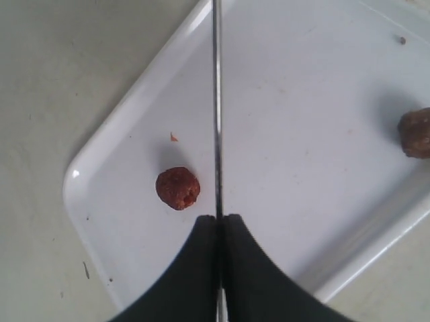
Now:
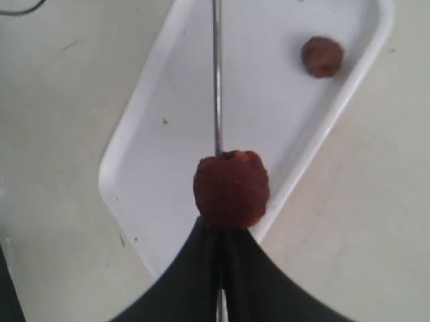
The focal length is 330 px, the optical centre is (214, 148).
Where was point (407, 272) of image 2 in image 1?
out of view
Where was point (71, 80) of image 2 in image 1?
[33, 39]
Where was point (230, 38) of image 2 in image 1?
[282, 64]
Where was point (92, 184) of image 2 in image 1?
[51, 186]
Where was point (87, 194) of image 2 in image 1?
[42, 196]
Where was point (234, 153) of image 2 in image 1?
moved
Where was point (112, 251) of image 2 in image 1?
[72, 278]
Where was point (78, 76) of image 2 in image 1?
[45, 37]
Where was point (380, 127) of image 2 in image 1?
out of view
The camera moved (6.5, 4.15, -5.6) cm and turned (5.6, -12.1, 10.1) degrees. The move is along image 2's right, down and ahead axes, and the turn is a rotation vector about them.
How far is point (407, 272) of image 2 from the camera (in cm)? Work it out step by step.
Match in image 1: out of view, so can't triangulate
Depth ≈ 16.0 cm
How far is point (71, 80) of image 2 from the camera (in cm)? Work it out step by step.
Match in image 1: (33, 39)
Lens distortion: small
Without the rotation = (33, 39) rotated by (-5.6, 12.1, -10.1) degrees = (106, 105)
Disparity in x = 106 - 71 = 35 px
Pixels from centre = 106 - 214 = -108 px
Depth = (focal length * move right - pixels from centre * move ahead) / disparity = (330 * 6.5 - (-108) * (-5.6)) / 35 = (2145 - 604.8) / 35 = 1540.2 / 35 = 44.0 cm
